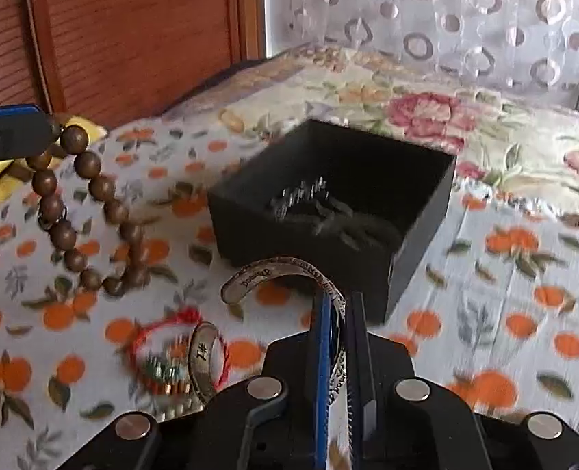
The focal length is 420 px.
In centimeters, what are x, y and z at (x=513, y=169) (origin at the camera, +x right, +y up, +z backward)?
(50.6, 14.4, -85.1)

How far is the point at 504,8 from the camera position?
155.9 centimetres

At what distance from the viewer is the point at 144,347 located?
0.239 m

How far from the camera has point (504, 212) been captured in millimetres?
315

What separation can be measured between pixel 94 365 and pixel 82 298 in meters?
0.060

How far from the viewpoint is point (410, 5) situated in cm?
179.4

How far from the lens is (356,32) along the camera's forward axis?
79.83 inches

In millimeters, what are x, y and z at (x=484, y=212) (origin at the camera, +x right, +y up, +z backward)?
(158, 17, -317)

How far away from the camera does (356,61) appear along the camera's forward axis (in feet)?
4.407

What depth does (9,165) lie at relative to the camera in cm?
56.6

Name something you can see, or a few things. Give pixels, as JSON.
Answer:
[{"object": "red string bracelet", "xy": [176, 355]}, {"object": "metal cuff bangle", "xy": [270, 271]}]

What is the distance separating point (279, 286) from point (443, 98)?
1.078 metres

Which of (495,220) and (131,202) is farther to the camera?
(131,202)

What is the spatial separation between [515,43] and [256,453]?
6.916 ft

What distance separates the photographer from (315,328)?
0.341 feet

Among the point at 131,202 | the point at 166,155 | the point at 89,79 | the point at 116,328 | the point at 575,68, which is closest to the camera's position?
the point at 116,328

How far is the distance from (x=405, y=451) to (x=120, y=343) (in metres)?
0.215

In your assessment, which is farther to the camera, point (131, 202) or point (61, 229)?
point (131, 202)
